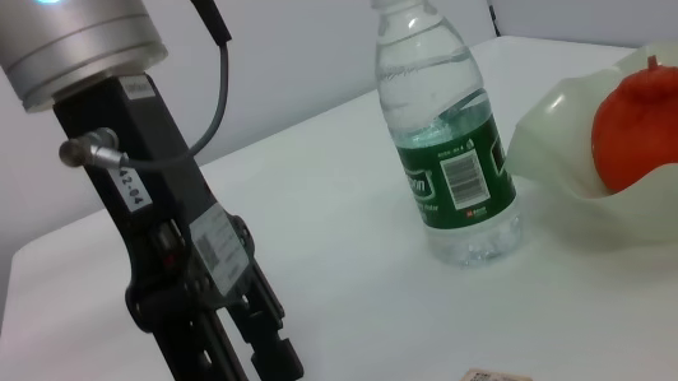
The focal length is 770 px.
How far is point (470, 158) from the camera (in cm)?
42.7
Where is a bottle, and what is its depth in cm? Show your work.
Position in the image: (449, 156)
Opposite edges: (388, 128), (487, 95)
Apparent size = √((487 - 388)² + (128 - 95)²) = 104 px
Physical size ≈ 5.8 cm
Depth = focal length × physical size / apparent size = 770 × 5.8 / 104 = 42.9 cm
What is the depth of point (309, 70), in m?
0.88
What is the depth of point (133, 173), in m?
0.30
